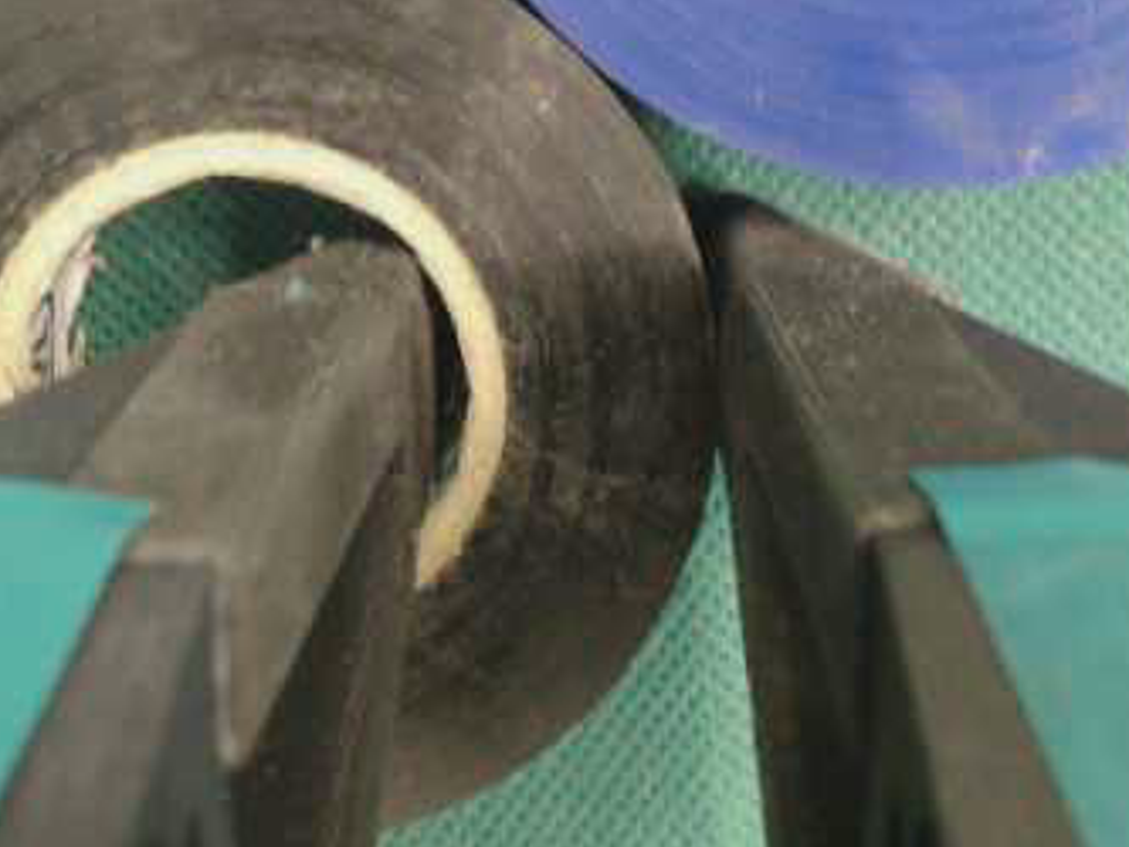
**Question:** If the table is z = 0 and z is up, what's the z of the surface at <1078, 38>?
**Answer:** Its height is 0.7 inches.

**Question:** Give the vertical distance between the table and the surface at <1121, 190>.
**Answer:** Its height is 0.0 inches.

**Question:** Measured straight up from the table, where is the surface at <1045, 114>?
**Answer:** Its height is 0.8 inches.

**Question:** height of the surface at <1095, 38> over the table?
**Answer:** Its height is 0.7 inches.

